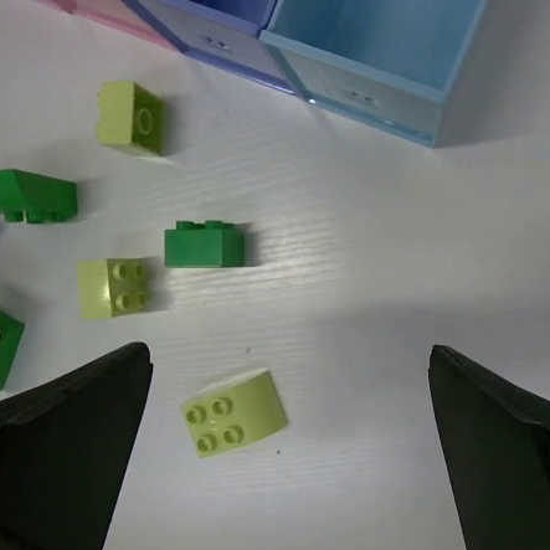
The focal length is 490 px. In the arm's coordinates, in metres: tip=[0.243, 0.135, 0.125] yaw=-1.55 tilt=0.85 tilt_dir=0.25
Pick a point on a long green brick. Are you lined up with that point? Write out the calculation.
Long green brick: at (13, 328)
Where the gripper would land if it went straight down: (350, 319)
Offset right in the picture ≈ -0.204 m
Offset up in the picture ≈ -0.010 m
Picture right, in the arm's axes = (cos(yaw), sin(yaw)) = (cos(-1.55), sin(-1.55)) = (0.021, -1.000)
Picture up, in the arm's axes = (-sin(yaw), cos(yaw)) = (1.000, 0.021)
Move = offset right × picture right + offset up × picture up = -0.204 × (0.021, -1.000) + (-0.010) × (1.000, 0.021) = (-0.014, 0.204) m
Goal = tip + move = (0.243, 0.135) + (-0.014, 0.204) = (0.229, 0.339) m
Distance to move = √((-0.014)² + 0.204²) = 0.204 m
Lined up (within 0.02 m)? 0.204 ≥ 0.02, so no
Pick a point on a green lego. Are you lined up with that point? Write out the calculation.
Green lego: at (211, 242)
Where the gripper would land if it went straight down: (350, 319)
Offset right in the picture ≈ -0.063 m
Offset up in the picture ≈ 0.039 m
Picture right, in the arm's axes = (cos(yaw), sin(yaw)) = (cos(-1.55), sin(-1.55)) = (0.021, -1.000)
Picture up, in the arm's axes = (-sin(yaw), cos(yaw)) = (1.000, 0.021)
Move = offset right × picture right + offset up × picture up = -0.063 × (0.021, -1.000) + 0.039 × (1.000, 0.021) = (0.038, 0.064) m
Goal = tip + move = (0.243, 0.135) + (0.038, 0.064) = (0.281, 0.199) m
Distance to move = √(0.038² + 0.064²) = 0.074 m
Lined up (within 0.02 m)? 0.074 ≥ 0.02, so no
